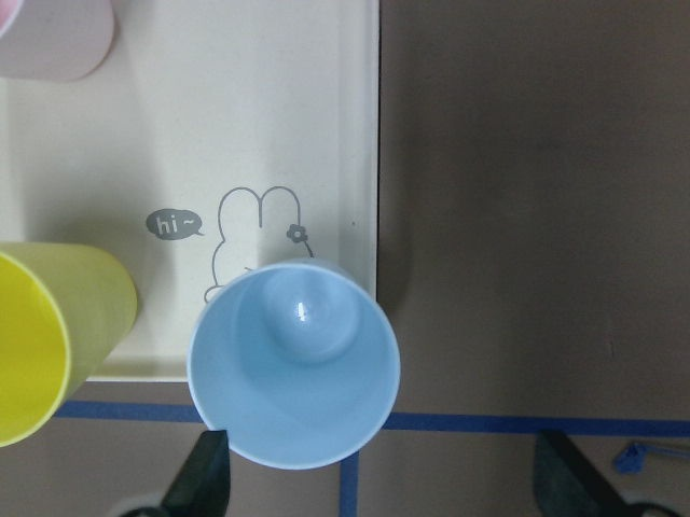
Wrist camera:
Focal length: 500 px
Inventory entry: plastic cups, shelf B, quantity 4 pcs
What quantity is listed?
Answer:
4 pcs
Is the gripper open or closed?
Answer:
It is open.
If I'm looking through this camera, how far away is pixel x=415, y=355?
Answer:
10.5 in
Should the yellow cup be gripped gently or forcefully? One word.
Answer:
Gently
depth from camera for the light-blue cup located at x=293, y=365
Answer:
9.7 in
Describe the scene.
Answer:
Several plastic cups, including a yellow one and a light-blue one, are on or over a white tray with a line drawing of a bunny and a speech bubble. The tray rests on a brown surface marked with blue lines. Dark gripper fingers show at the bottom edge.
